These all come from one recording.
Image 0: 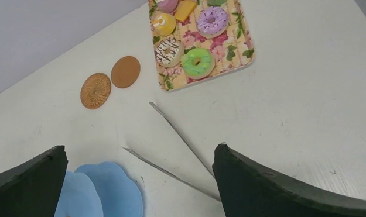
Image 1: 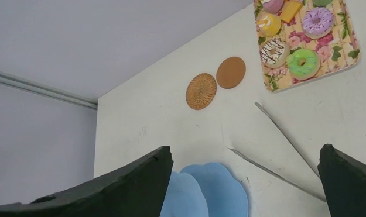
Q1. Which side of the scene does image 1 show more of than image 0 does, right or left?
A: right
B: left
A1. B

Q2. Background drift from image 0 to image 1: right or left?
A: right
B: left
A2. A

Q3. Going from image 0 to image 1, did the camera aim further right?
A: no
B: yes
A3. A

